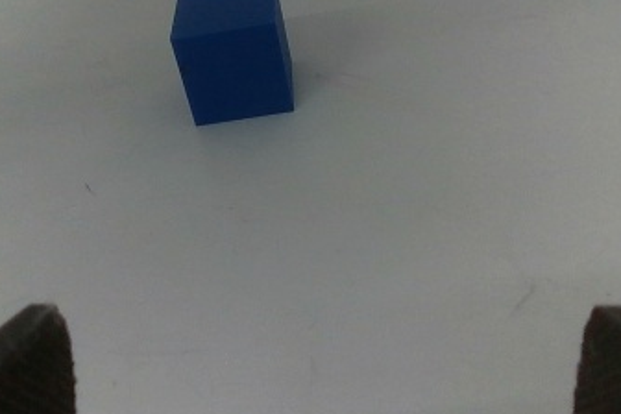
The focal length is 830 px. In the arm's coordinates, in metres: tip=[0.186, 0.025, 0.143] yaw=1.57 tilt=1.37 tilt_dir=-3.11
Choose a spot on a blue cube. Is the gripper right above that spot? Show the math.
Blue cube: pixel (231, 48)
Going straight down, the gripper lands: below the image
Offset right in the image ≈ -0.046 m
Offset up in the image ≈ 0.276 m
Image right, in the arm's axes = (cos(yaw), sin(yaw)) = (cos(1.57), sin(1.57)) = (0.001, 1.000)
Image up, in the arm's axes = (-sin(yaw), cos(yaw)) = (-1.000, 0.001)
Move = offset right * image right + offset up * image up = -0.046 * (0.001, 1.000) + 0.276 * (-1.000, 0.001) = (-0.276, -0.046) m
Goal = tip + move = (0.186, 0.025) + (-0.276, -0.046) = (-0.090, -0.021) m
Length of the move = sqrt((-0.276)^2 + (-0.046)^2) = 0.280 m
Lined up (within 0.02 m)? 0.280 >= 0.02, so no
